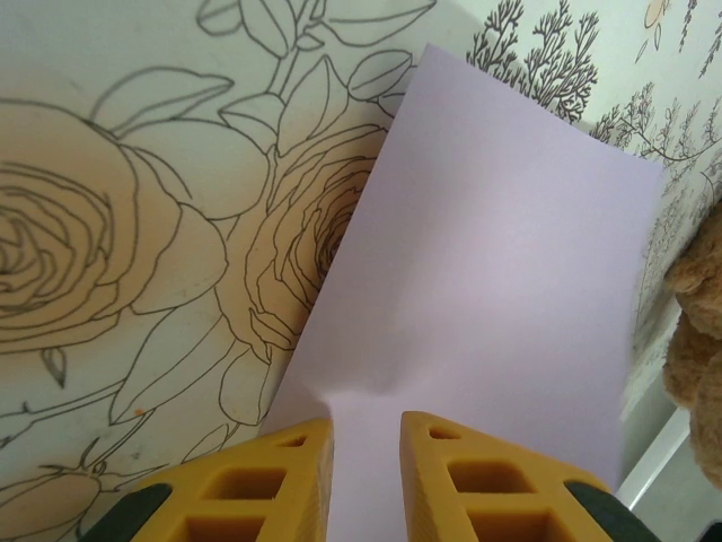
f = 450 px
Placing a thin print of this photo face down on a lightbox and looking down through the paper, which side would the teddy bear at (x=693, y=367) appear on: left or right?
Left.
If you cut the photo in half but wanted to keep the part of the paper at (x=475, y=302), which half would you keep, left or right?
Right.
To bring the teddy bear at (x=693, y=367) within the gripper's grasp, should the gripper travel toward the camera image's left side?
No.
